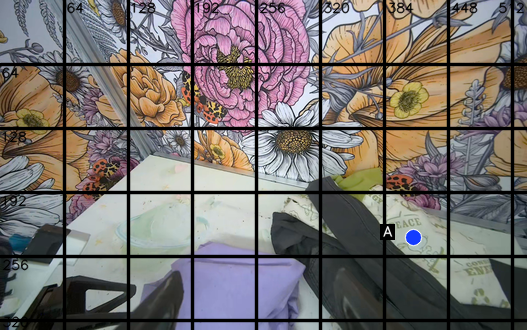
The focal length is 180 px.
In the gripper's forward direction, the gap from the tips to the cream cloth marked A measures 17.4 centimeters.
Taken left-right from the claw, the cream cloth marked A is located 27.0 centimeters right.
